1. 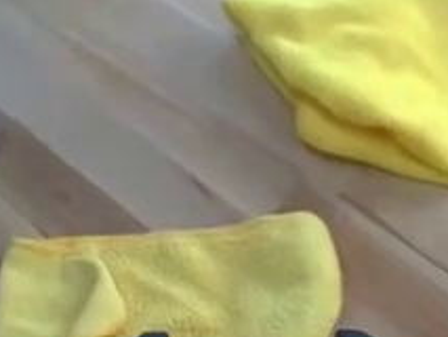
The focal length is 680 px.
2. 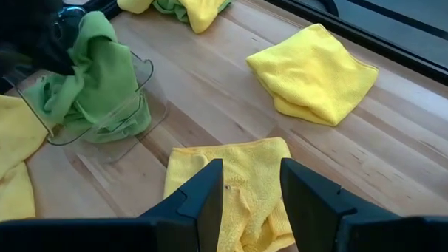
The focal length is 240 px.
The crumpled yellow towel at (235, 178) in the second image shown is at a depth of 35.6 centimetres.
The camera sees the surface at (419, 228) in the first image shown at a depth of 39.4 centimetres.
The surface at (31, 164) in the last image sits 41.8 centimetres from the camera.
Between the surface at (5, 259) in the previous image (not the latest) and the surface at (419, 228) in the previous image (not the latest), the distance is 23.7 centimetres.
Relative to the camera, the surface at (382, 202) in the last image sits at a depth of 32.1 centimetres.
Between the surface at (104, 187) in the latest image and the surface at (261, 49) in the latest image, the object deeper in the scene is the surface at (261, 49) in the latest image.
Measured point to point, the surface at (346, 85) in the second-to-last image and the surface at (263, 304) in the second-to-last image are 13.5 centimetres apart.
